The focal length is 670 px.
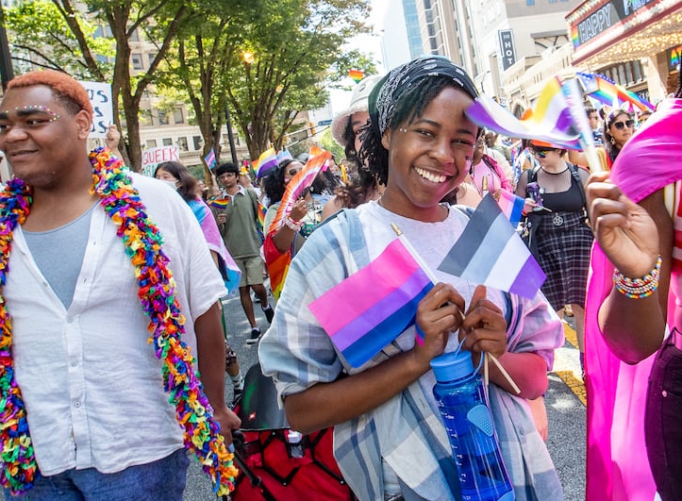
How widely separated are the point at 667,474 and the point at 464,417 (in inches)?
26.4

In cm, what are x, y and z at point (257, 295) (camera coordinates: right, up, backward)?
(-108, -57, -923)

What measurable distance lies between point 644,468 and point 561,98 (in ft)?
3.89

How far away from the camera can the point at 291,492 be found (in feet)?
11.5

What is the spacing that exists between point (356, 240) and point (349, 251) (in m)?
0.04

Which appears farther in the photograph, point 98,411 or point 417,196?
point 98,411

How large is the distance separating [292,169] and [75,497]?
457cm

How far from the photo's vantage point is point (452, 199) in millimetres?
3428

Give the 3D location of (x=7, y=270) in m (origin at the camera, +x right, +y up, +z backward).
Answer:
(-1.06, -0.05, -2.27)

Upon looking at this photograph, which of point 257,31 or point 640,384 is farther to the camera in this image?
point 257,31

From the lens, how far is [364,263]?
5.42ft

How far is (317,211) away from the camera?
206 inches

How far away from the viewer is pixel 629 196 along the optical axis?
168cm

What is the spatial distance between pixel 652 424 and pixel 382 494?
0.77 meters

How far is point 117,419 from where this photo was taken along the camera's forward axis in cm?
222

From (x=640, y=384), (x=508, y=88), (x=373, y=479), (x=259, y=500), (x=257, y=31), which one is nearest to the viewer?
(x=373, y=479)

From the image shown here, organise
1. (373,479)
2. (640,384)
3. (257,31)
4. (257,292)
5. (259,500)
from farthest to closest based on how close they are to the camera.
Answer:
1. (257,31)
2. (257,292)
3. (259,500)
4. (640,384)
5. (373,479)

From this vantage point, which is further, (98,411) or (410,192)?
(98,411)

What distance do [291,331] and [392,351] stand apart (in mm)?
255

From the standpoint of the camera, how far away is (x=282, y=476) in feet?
11.5

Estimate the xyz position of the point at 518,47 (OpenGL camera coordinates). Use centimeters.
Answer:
(1653, 1889, -5954)

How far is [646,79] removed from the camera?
72.4 ft

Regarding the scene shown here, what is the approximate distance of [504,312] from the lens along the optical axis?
175 cm
